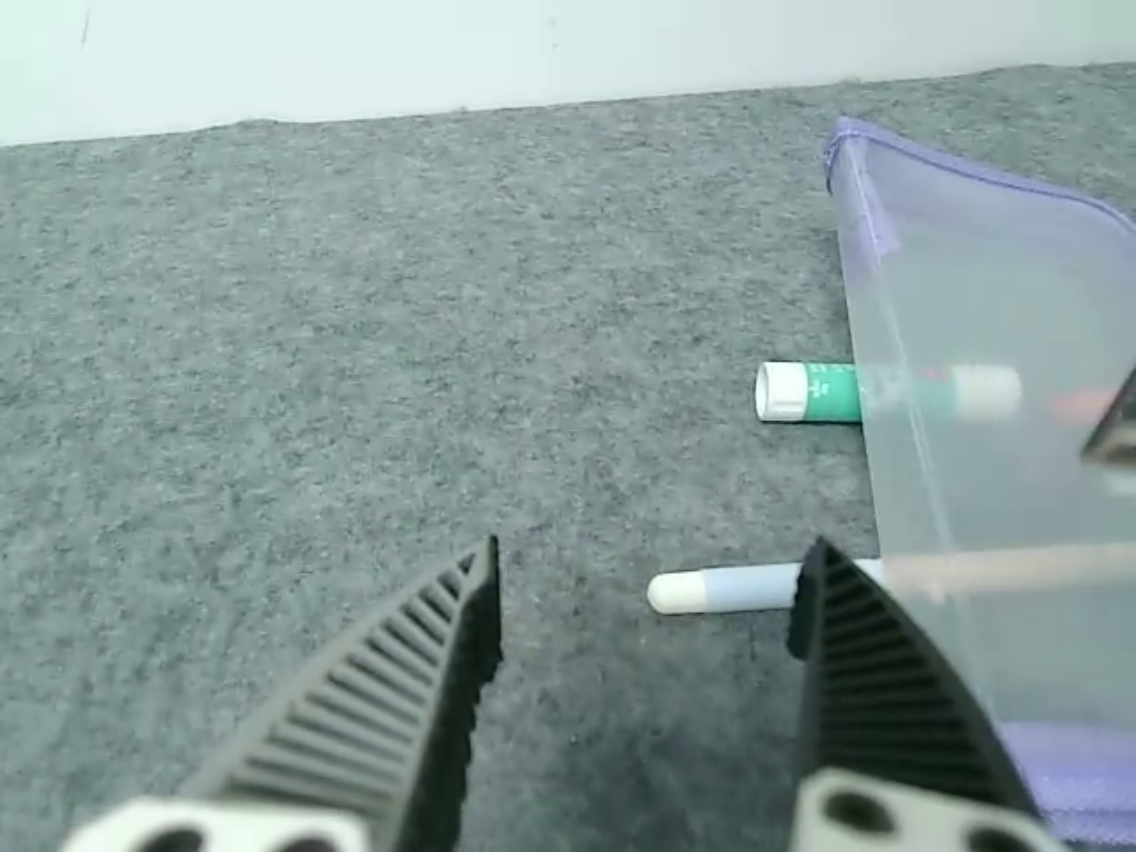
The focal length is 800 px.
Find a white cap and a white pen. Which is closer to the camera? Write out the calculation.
White cap: at (783, 382), depth ≈ 26.4 cm
White pen: at (748, 586), depth ≈ 22.2 cm
Depths: 22.2 < 26.4
Answer: white pen
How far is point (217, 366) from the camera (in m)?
0.30
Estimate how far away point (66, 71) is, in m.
0.39
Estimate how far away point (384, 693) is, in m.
0.09
